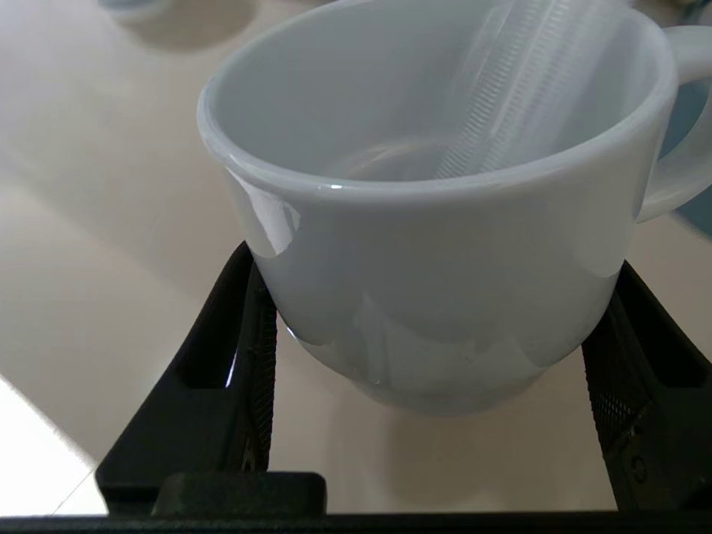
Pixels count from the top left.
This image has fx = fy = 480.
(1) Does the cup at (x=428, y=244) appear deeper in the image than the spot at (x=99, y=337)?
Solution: No
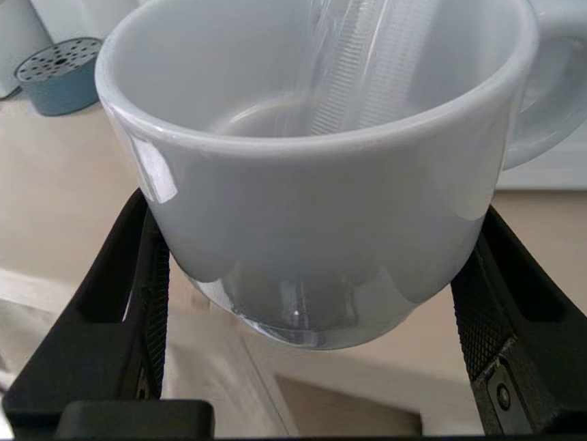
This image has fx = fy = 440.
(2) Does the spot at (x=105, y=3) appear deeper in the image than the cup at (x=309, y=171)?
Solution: Yes
